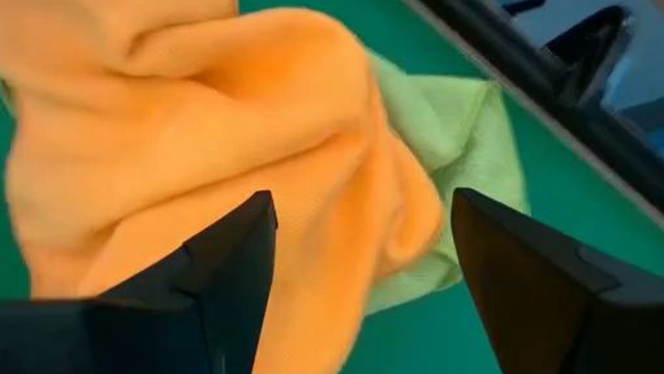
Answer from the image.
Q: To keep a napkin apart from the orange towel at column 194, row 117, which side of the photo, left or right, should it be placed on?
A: Right.
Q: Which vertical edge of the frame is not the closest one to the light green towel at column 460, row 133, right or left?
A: Left.
